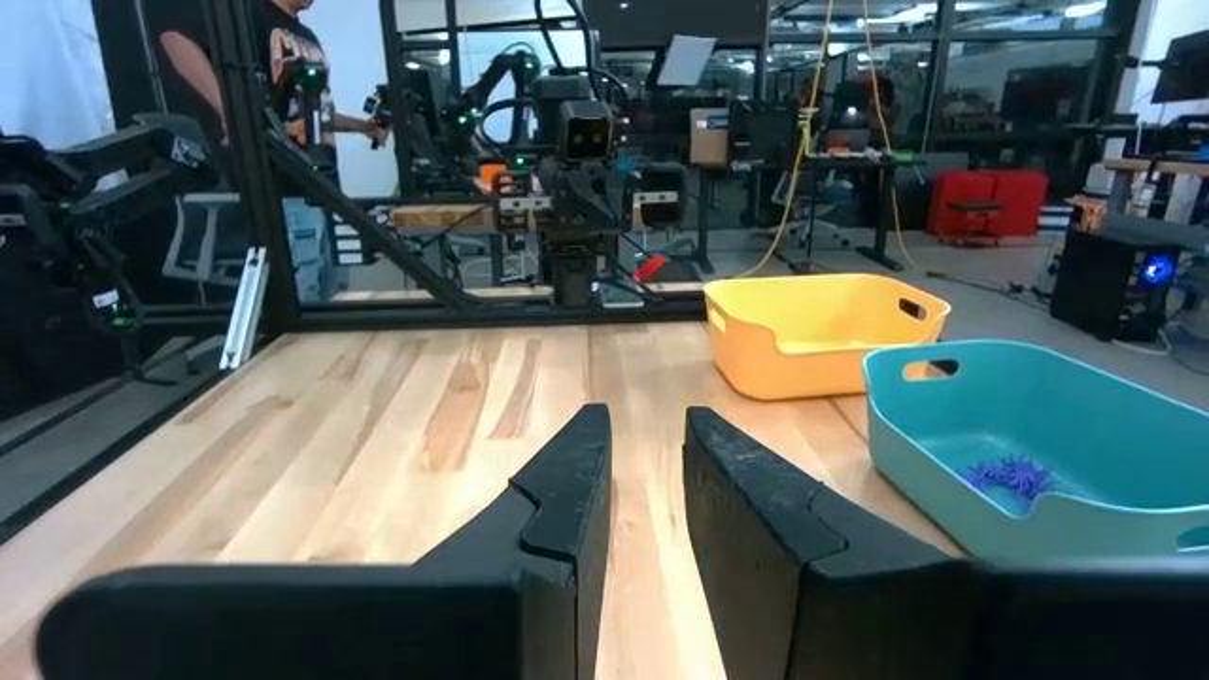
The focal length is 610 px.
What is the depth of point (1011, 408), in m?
0.453
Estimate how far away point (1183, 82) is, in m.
3.164
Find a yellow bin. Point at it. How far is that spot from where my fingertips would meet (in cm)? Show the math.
Where the fingertips would meet: pixel (660, 441), depth ≈ 10.9 cm
Yellow bin: pixel (800, 327), depth ≈ 65.5 cm
Forward = object depth − fingertip depth = 65.5 − 10.9 = 54.6 cm
Right of the fingertips ≈ 20.2 cm
Down from the fingertips ≈ -2.8 cm
Total distance = √(forward² + right² + down²) = √(54.6² + 20.2² + (-2.8)²) = 58.3 cm
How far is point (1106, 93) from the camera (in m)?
4.679
